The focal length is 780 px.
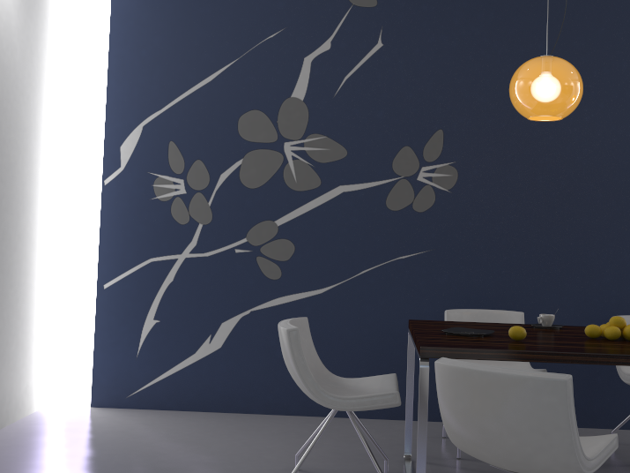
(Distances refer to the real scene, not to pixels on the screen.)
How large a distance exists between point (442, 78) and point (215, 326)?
7.66 ft

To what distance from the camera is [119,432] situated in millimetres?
4864

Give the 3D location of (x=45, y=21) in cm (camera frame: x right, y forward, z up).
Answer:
(-178, 520, 142)

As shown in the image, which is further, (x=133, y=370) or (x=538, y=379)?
(x=133, y=370)

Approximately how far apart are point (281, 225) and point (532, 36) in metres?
2.18

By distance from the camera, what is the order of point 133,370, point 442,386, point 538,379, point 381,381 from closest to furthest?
1. point 538,379
2. point 442,386
3. point 381,381
4. point 133,370

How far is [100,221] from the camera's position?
5.54 meters

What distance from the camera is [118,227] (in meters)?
5.53

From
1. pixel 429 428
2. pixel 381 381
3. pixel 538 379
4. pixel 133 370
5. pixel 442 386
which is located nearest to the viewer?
pixel 538 379

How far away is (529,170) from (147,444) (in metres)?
3.02

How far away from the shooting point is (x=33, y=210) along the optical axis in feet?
17.0

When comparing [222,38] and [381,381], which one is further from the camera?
[222,38]

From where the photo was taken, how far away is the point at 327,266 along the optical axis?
541 cm

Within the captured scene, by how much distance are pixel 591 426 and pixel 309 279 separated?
7.10ft

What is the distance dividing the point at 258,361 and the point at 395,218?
4.47 feet

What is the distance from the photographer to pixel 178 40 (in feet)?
18.1

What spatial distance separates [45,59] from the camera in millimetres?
5230

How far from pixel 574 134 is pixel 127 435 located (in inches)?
138

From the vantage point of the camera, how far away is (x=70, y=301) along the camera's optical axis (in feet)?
19.2

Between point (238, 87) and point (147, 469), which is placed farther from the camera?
point (238, 87)

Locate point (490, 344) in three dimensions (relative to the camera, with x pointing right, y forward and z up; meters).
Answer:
(0.77, 3.43, -0.48)

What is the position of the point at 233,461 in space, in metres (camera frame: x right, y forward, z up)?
(-0.44, 4.32, -1.21)

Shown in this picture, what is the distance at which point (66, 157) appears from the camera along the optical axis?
5.66 meters
